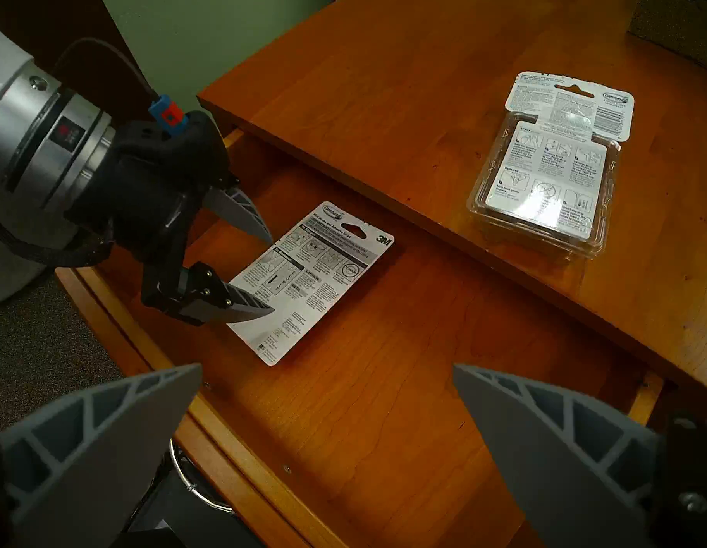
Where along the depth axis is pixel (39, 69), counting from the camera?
~0.178 m
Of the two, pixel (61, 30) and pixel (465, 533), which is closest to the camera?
pixel (465, 533)
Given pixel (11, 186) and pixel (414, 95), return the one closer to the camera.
pixel (11, 186)
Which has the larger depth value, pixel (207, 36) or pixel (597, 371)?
pixel (207, 36)
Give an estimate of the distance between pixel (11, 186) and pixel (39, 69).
~0.071 m
